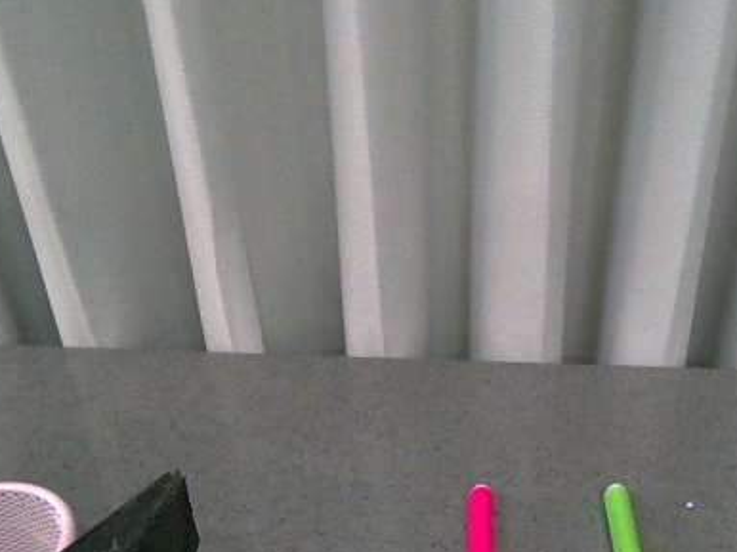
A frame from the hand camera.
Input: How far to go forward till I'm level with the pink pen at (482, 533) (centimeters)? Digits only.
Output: 25.8
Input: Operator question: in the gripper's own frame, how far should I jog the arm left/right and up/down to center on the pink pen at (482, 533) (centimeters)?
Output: right by 2.2 and down by 26.6
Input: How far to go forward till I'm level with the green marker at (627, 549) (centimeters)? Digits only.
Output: 24.5
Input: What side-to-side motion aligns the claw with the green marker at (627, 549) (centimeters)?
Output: right by 10.6
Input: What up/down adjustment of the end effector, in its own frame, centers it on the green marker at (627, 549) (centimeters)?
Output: down by 26.5
